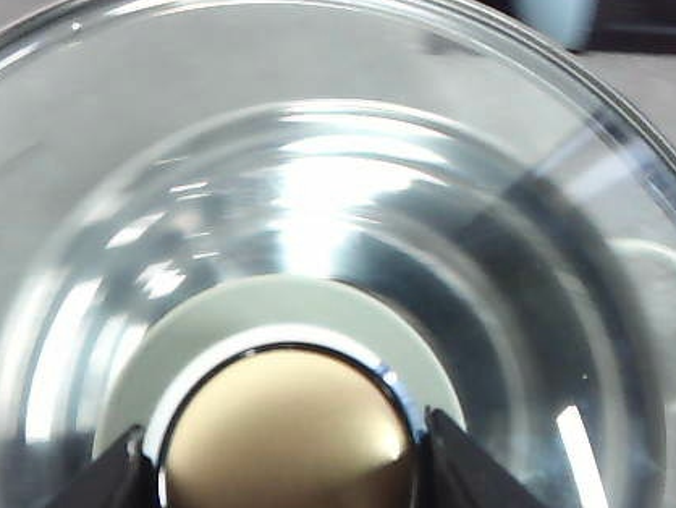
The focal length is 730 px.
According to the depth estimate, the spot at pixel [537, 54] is 18.7 cm from the camera.
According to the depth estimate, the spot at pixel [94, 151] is 19.2 cm from the camera.
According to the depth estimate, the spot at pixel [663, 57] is 46.0 cm from the camera.
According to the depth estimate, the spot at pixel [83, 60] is 18.0 cm from the camera.
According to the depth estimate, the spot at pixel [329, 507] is 11.1 cm from the camera.
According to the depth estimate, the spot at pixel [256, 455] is 11.1 cm from the camera.
